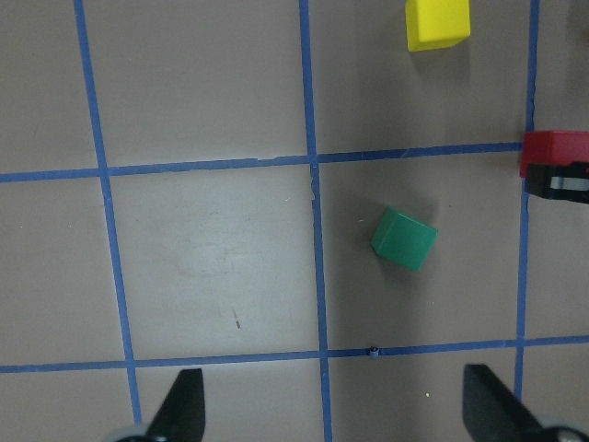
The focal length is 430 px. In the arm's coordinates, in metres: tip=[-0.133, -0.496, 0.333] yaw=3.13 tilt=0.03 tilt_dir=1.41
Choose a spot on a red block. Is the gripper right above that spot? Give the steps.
Red block: pixel (555, 147)
Going straight down, the gripper lands at: (311, 230)
Offset right in the image ≈ 0.244 m
Offset up in the image ≈ 0.089 m
Image right, in the arm's axes = (cos(yaw), sin(yaw)) = (cos(3.13), sin(3.13)) = (-1.000, 0.012)
Image up, in the arm's axes = (-sin(yaw), cos(yaw)) = (-0.012, -1.000)
Move = offset right × image right + offset up × image up = 0.244 × (-1.000, 0.012) + 0.089 × (-0.012, -1.000) = (-0.245, -0.086) m
Target = tip + move = (-0.133, -0.496) + (-0.245, -0.086) = (-0.378, -0.582) m
Distance to move = √((-0.245)² + (-0.086)²) = 0.260 m
Lined up (within 0.02 m)? 0.260 ≥ 0.02, so no
